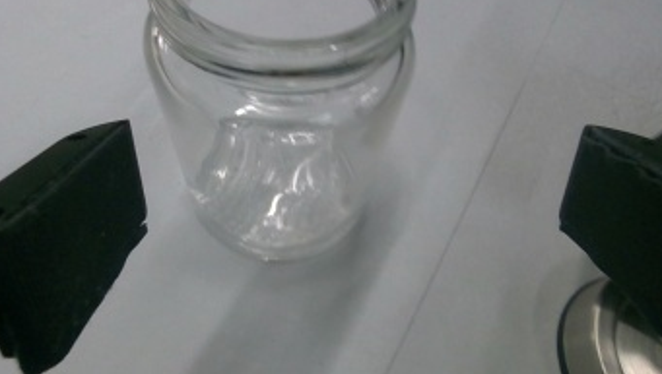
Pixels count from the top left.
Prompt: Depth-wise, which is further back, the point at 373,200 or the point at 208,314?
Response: point at 373,200

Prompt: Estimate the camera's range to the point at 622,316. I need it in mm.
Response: 148

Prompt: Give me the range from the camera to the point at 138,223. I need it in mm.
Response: 84

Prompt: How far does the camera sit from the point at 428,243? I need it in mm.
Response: 176

